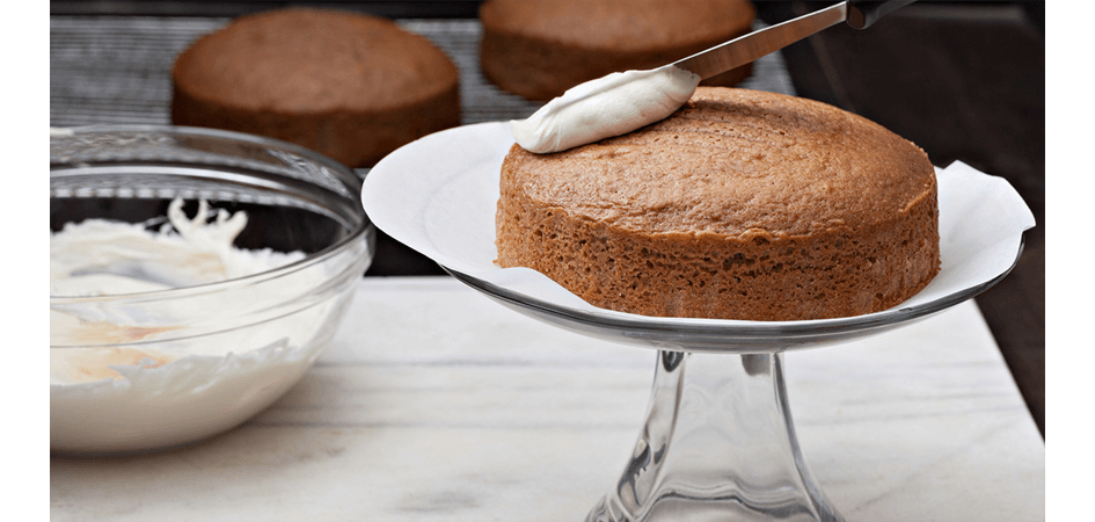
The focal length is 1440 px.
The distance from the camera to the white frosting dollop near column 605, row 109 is 56.1 cm.
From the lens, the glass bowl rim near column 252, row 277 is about 65.8 cm away.
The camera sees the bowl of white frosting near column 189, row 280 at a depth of 75.5 cm.
